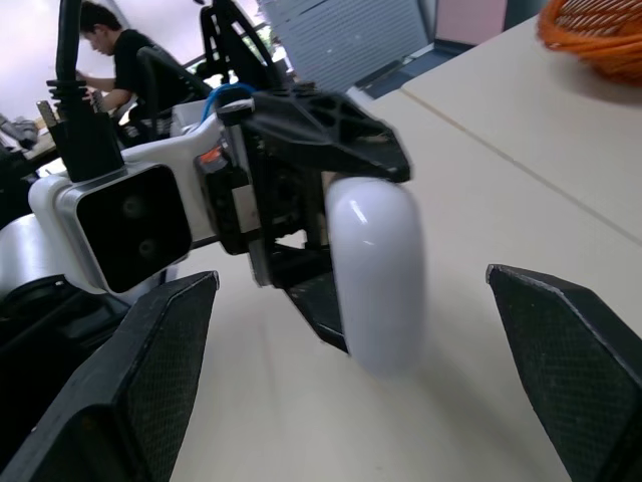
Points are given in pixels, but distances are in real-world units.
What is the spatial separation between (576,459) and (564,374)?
1.4 centimetres

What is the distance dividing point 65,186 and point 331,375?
0.210m

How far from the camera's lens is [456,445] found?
0.708 feet

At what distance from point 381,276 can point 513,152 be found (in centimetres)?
36.2

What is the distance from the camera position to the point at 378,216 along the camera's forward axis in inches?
3.34

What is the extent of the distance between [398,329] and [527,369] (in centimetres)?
2.9

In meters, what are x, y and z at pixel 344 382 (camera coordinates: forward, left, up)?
(0.276, -0.015, -0.099)

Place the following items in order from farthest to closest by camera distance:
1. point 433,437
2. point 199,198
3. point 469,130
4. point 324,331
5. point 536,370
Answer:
point 469,130 → point 433,437 → point 199,198 → point 324,331 → point 536,370

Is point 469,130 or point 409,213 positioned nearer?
point 409,213

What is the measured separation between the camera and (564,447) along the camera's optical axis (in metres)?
0.071

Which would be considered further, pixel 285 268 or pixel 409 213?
pixel 285 268

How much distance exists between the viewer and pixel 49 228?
14.7 cm

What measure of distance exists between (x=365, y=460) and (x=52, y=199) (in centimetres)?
21.1

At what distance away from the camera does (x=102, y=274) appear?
15.0 centimetres

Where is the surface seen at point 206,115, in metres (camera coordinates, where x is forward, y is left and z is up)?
(0.197, 0.059, 0.064)

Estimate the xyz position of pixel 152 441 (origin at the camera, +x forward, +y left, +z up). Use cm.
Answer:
(6.4, 2.8, -3.3)

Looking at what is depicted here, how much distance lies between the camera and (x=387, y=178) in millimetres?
92

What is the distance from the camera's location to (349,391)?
0.269 metres

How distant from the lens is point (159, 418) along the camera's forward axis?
0.216 feet

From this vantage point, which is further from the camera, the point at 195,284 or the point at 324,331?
the point at 324,331

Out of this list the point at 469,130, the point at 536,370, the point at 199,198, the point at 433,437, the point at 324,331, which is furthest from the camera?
the point at 469,130

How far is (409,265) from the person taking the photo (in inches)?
3.40

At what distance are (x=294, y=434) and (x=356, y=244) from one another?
22.1cm
